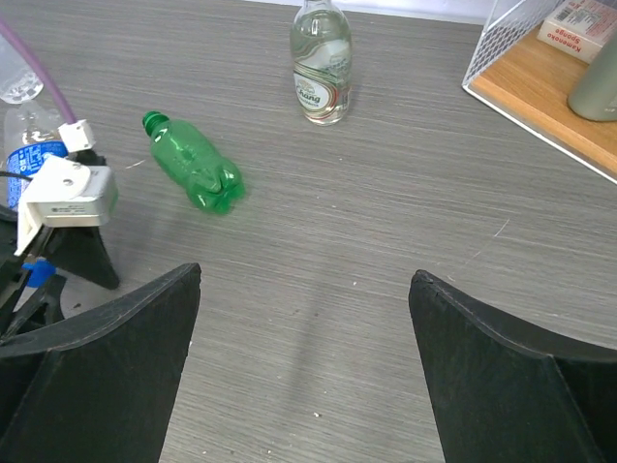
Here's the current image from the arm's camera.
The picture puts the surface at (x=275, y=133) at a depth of 47.3 cm.
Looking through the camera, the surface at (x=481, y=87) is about 46.3 cm away.
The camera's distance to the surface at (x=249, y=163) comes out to 45.7 cm.
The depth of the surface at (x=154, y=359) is 10.8 cm.
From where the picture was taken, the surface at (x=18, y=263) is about 25.9 cm away.
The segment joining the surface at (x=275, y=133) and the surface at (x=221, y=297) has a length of 21.4 cm.
